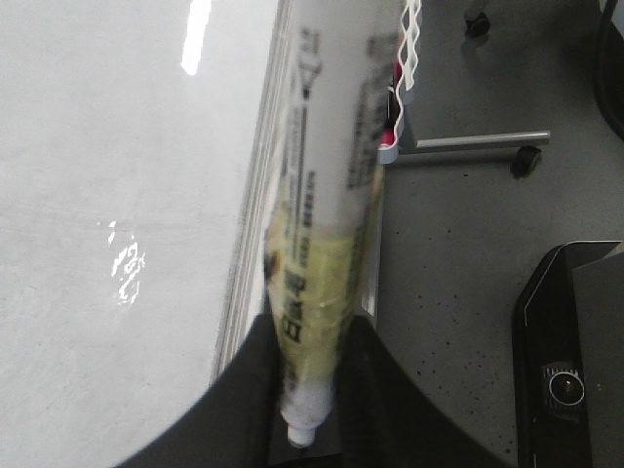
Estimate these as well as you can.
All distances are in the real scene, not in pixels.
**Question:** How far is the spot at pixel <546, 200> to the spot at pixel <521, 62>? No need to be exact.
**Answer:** I'd say 38 cm.

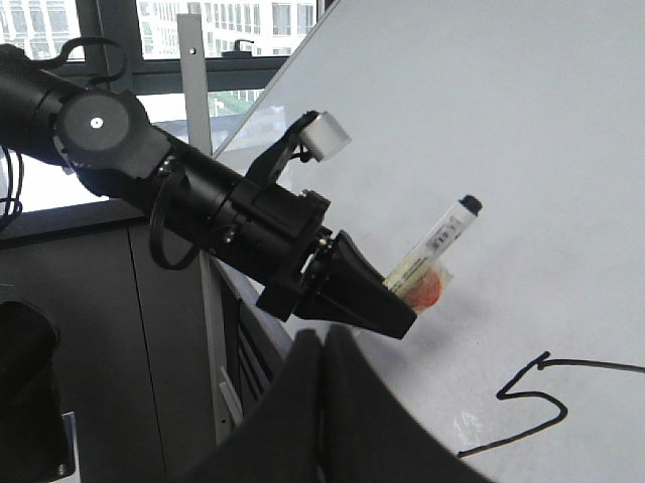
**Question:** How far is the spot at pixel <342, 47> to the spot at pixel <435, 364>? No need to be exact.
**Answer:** I'd say 52 cm.

